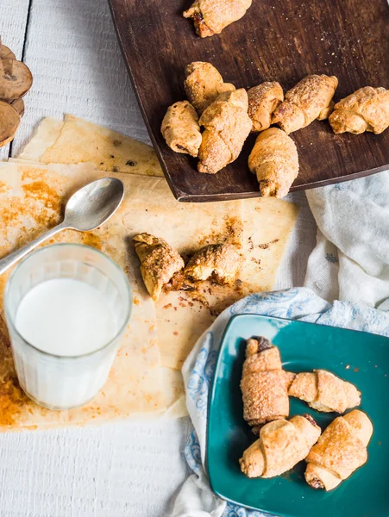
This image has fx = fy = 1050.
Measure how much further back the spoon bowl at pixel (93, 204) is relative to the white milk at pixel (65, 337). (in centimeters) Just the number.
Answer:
11.7
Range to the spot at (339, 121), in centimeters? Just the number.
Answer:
76.3
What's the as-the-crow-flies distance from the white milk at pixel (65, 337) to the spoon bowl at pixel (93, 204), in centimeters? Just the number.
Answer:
14.6
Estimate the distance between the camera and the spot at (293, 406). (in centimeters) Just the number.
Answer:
70.8
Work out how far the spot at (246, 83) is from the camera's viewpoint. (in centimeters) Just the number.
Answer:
78.0
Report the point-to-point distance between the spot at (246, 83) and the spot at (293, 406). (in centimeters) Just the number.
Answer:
24.4
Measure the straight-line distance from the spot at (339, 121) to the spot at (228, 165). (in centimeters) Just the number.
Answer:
9.1
